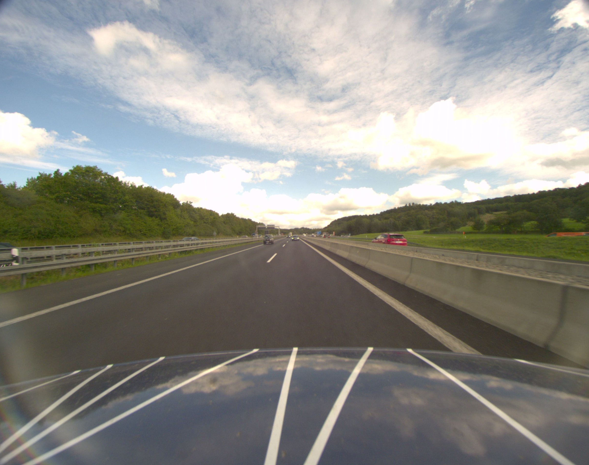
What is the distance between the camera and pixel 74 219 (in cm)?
3310

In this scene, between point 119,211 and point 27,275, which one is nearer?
point 27,275

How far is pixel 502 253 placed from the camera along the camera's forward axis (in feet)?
63.8

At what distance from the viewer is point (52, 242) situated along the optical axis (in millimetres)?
29612

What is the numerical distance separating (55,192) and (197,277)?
44028 mm

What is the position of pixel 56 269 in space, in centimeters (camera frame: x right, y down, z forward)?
(-932, 146, 871)

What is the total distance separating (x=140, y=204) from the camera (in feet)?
163

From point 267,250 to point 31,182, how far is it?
164ft

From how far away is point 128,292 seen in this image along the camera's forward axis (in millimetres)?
6924

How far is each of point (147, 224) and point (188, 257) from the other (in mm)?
38781

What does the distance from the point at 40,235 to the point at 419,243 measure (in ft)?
141

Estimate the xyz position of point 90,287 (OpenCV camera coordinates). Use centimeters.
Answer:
(-731, 197, 793)

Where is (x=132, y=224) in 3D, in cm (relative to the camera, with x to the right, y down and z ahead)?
(-3240, -160, 4464)

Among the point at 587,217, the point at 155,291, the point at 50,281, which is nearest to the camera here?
the point at 155,291

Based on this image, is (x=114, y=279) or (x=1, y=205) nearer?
(x=114, y=279)

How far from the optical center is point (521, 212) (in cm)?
7800

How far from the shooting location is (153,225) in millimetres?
49194

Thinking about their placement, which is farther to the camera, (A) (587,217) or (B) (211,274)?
(A) (587,217)

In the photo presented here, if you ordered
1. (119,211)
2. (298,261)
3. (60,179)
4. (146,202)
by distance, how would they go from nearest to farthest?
(298,261) < (60,179) < (119,211) < (146,202)

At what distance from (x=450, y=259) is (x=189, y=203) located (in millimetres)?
78891

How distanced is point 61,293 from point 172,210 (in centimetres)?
5767

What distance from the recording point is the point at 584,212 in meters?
66.4

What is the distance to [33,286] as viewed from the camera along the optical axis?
841 centimetres
